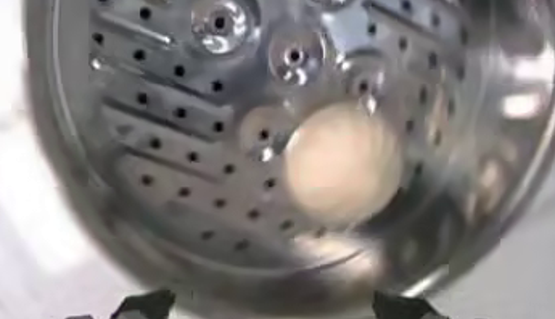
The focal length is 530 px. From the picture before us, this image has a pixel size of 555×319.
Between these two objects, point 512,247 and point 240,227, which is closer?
point 240,227

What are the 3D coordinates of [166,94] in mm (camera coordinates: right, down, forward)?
(-68, -40, 321)

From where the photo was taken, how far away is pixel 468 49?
369 mm

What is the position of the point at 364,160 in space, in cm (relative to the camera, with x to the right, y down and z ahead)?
(5.2, 0.1, 32.1)

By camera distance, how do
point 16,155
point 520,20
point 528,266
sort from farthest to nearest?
1. point 528,266
2. point 16,155
3. point 520,20

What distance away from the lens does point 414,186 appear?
1.219ft

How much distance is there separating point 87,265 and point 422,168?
300 millimetres

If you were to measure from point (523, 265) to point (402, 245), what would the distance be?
0.23 m

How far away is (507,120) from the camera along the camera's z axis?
34.2 cm

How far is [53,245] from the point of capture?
451 mm

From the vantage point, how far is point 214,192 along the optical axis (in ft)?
1.12

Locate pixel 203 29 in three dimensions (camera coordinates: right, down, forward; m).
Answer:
(-0.045, -0.078, 0.320)

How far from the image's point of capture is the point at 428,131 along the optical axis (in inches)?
14.80

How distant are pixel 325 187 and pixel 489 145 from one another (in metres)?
0.11

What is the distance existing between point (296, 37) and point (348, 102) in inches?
2.18

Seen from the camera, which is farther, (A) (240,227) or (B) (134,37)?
(A) (240,227)

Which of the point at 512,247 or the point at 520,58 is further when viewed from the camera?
the point at 512,247

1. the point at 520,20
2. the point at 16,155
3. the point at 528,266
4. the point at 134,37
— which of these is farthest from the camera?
the point at 528,266

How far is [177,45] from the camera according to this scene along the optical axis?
0.32m

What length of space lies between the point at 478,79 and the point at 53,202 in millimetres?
351

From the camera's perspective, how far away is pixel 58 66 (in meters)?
0.29

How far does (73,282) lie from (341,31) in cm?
31.9

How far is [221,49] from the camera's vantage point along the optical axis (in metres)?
0.33
